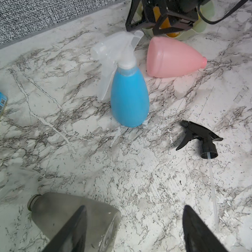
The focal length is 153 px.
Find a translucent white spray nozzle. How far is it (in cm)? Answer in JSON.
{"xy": [114, 48], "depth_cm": 18.5}
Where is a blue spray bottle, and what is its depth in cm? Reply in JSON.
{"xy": [129, 99], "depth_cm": 26.1}
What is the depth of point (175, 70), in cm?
36.3
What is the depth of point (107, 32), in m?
0.44
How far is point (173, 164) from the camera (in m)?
0.31
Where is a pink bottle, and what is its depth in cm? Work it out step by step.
Pixel: (171, 57)
Opposite edges: (147, 55), (207, 61)
Size in the image = √((207 − 147)² + (61 − 55)²) = 60 px
Physical size ≈ 14.8 cm
Distance = focal length × physical size ÷ size in the image = 153 × 14.8 ÷ 60 = 37.7 cm
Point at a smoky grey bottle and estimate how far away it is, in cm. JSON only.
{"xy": [50, 211], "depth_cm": 22.5}
